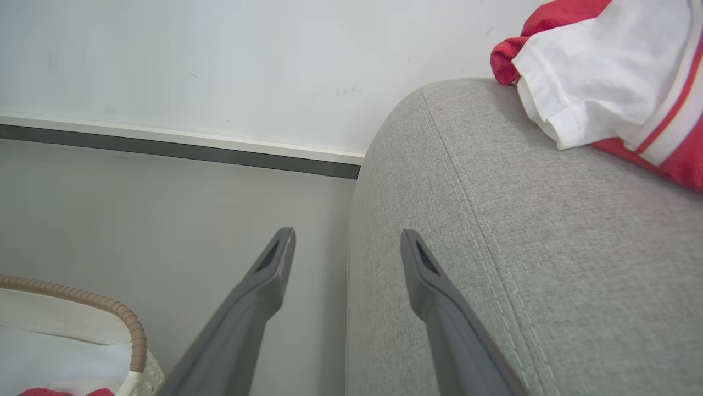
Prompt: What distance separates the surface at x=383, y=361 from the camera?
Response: 5.9 in

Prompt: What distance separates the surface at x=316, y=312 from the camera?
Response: 16.7 in

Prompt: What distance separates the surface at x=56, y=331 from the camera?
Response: 11.2 in

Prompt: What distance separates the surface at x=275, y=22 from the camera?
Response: 17.1 in

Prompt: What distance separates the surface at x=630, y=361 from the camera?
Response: 3.4 in

